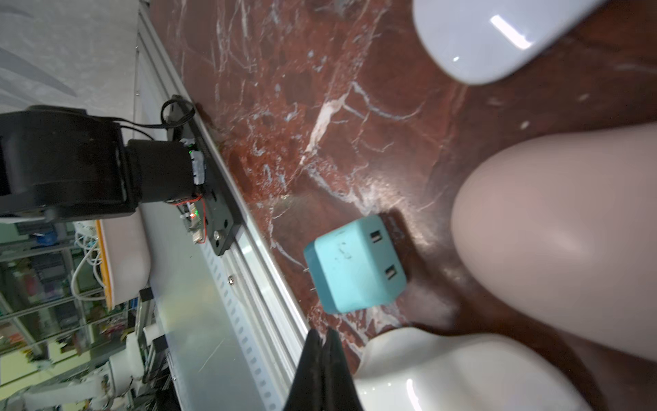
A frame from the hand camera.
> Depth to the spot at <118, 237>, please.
48.4 cm.
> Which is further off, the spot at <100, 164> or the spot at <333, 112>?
The spot at <100, 164>.
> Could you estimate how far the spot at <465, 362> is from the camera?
9.0 cm.
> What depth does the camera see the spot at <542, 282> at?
6.1 cm.
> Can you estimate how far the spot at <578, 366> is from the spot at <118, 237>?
65.4 cm.
